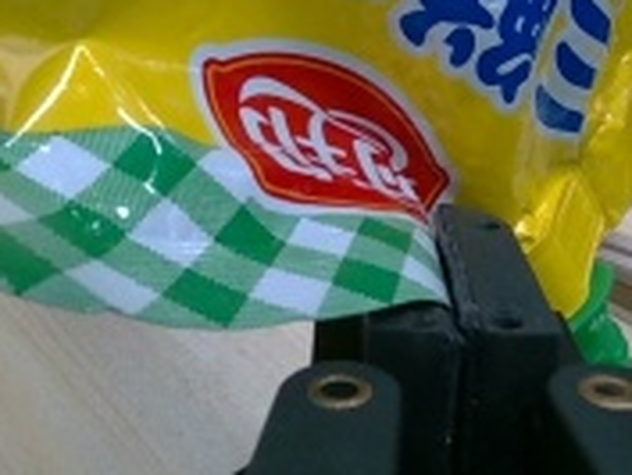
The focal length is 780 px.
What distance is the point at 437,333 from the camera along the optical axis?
79 mm

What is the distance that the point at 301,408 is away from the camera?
70mm

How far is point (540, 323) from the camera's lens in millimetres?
78

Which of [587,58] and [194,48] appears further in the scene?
[587,58]

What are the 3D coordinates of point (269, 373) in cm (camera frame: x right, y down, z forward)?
(-1.3, 4.0, 23.0)

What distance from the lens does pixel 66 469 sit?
0.663ft

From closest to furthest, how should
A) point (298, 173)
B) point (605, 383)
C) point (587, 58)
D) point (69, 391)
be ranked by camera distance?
point (605, 383)
point (298, 173)
point (587, 58)
point (69, 391)

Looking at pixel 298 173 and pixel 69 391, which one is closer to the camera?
pixel 298 173

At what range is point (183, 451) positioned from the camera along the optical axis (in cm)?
20.9

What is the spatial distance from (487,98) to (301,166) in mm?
28

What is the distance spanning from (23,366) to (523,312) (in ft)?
0.587

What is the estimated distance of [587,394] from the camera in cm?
7.0

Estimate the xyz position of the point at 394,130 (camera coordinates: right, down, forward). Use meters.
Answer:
(0.010, -0.014, 0.101)

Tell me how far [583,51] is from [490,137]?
0.105ft

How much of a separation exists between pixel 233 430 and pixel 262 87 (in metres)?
0.142

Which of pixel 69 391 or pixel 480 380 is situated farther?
pixel 69 391

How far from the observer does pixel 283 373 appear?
0.755 feet

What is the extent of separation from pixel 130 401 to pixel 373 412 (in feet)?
0.534

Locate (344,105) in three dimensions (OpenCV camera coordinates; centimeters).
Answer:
(0.4, -1.7, 9.7)

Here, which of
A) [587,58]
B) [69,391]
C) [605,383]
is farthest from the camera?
[69,391]

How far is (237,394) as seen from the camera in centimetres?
22.4

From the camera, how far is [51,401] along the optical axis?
0.216 metres
